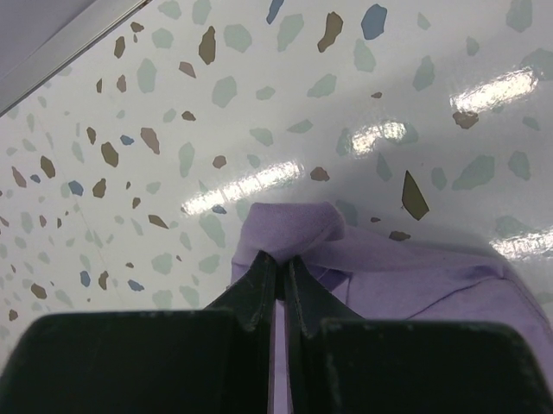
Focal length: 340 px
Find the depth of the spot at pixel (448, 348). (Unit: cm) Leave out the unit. 3.2
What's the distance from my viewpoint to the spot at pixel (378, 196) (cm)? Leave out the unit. 18.8
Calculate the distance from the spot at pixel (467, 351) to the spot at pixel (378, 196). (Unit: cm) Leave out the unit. 16.2
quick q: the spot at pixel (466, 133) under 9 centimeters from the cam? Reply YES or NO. NO
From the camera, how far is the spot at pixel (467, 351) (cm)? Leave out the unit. 3.1
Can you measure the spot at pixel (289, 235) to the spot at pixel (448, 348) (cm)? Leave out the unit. 10.7
